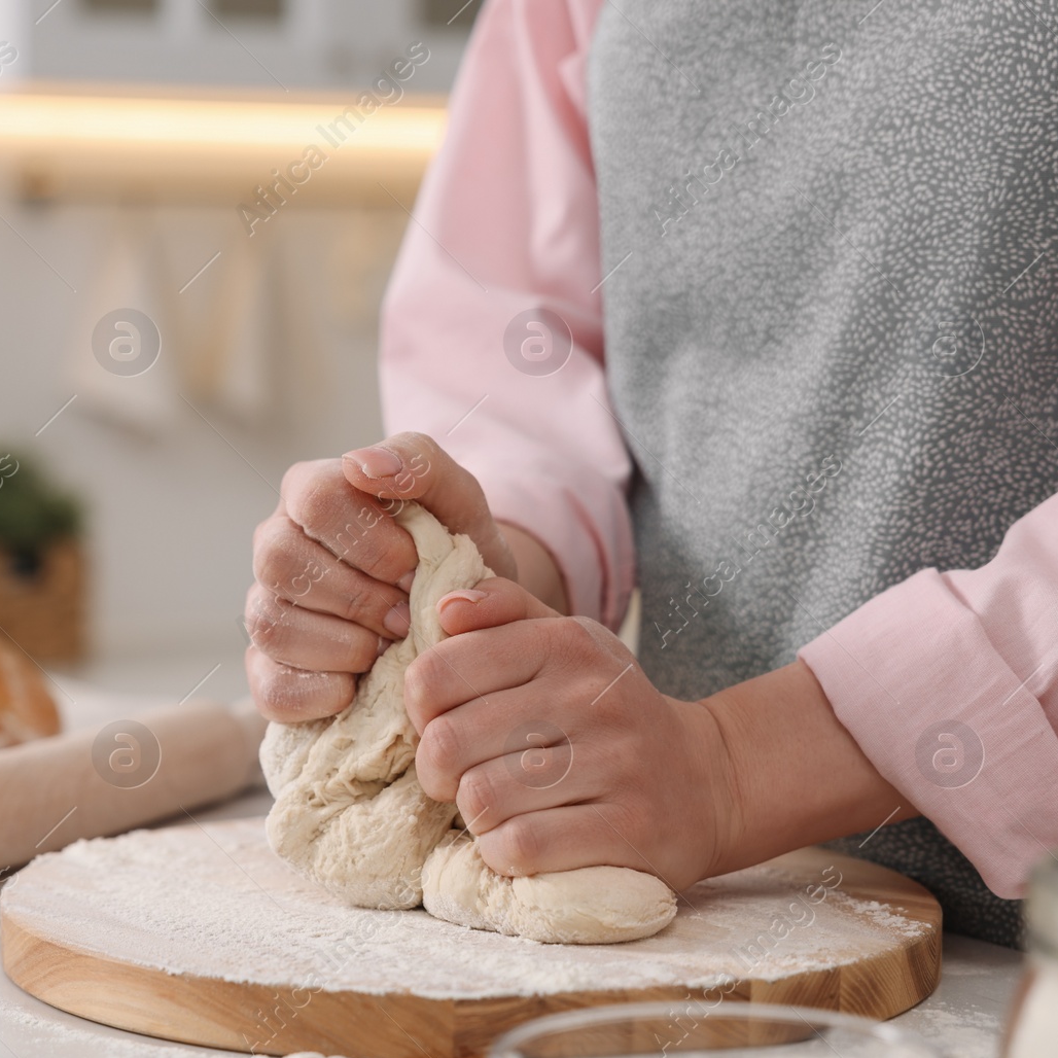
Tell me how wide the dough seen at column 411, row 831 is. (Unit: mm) approximately 131 millimetres
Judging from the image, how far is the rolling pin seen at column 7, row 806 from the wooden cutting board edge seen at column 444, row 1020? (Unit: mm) approximately 267 millimetres
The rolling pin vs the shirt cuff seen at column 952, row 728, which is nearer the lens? the shirt cuff
